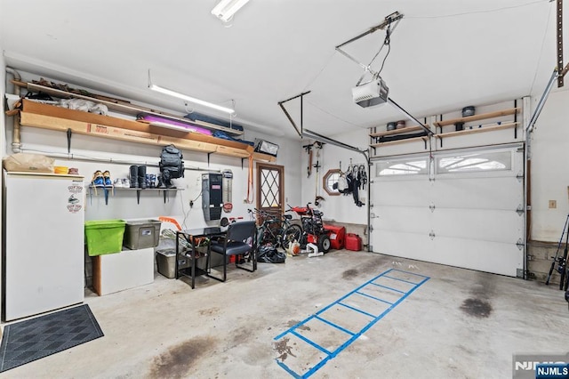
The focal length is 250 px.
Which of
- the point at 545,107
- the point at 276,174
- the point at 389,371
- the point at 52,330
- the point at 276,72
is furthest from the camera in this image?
the point at 276,174

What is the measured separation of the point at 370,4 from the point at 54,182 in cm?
401

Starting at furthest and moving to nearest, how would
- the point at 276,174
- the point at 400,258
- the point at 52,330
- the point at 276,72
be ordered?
the point at 276,174 → the point at 400,258 → the point at 276,72 → the point at 52,330

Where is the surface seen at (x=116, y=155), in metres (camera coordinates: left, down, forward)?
(2.89, -0.59, 4.24)

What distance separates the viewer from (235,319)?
2822 millimetres

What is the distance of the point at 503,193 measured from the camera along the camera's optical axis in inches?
183

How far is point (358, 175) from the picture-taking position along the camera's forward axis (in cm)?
663

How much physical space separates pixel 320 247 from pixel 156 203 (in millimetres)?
3744

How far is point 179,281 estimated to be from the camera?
13.2 ft

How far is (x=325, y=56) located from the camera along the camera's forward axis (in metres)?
3.16

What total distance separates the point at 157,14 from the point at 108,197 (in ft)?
9.85

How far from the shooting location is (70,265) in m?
3.07

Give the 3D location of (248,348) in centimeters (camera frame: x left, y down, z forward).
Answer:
(34, 148, 231)

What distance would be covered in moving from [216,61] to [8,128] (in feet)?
9.85

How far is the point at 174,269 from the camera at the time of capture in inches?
163

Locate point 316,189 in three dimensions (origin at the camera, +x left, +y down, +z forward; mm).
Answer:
(-1007, 14, 7664)

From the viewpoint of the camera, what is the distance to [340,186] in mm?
6770

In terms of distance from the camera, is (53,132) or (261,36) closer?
(261,36)

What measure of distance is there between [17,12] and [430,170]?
676cm

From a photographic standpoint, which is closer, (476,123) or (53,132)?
(53,132)

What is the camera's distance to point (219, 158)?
5.80m

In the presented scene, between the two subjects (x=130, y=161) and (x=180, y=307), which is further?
(x=130, y=161)

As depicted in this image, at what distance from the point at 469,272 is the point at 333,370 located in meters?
4.14
